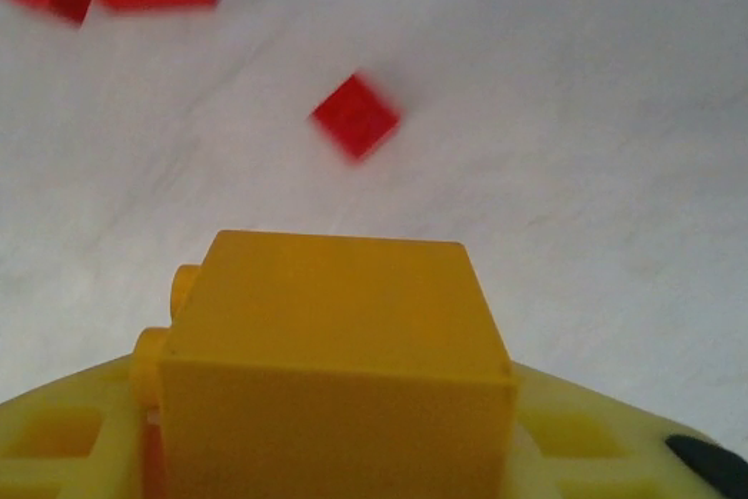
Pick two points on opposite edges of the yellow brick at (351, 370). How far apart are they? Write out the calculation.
True size ≈ 3.8 cm
Edge pixels: (159, 370), (511, 370)
Size in pixels = 511 − 159 = 352 px
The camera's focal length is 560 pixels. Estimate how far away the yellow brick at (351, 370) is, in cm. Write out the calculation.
Distance = focal length × true size ÷ size in pixels = 560 × 3.8 ÷ 352 = 6.0 cm
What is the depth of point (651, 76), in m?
0.26
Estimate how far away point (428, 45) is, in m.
0.28
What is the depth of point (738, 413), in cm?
24.0
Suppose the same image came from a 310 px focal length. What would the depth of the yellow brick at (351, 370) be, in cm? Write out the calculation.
Distance = focal length × true size ÷ size in pixels = 310 × 3.8 ÷ 352 = 3.3 cm
